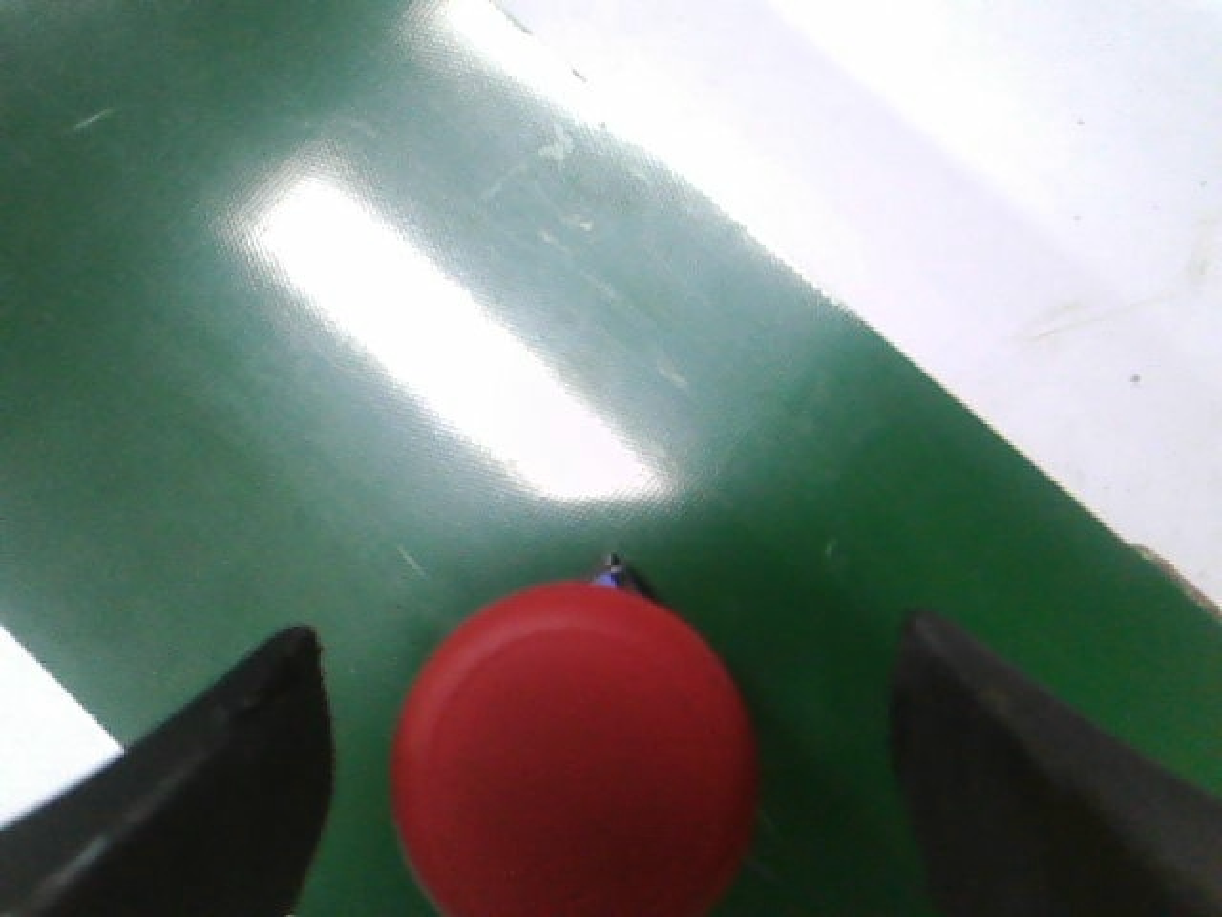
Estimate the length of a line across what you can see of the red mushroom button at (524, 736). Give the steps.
True span ~ 4.4 cm
Edges: (394, 736), (755, 736)
Apparent span = 755 - 394 = 361 px
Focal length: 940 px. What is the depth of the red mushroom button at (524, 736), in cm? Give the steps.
Depth = focal length * true span / apparent span = 940 * 4.4 / 361 = 11.5 cm
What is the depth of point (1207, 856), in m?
0.07
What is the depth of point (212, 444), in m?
0.17
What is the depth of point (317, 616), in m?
0.17
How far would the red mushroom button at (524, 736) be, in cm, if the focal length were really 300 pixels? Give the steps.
Depth = focal length * true span / apparent span = 300 * 4.4 / 361 = 3.7 cm
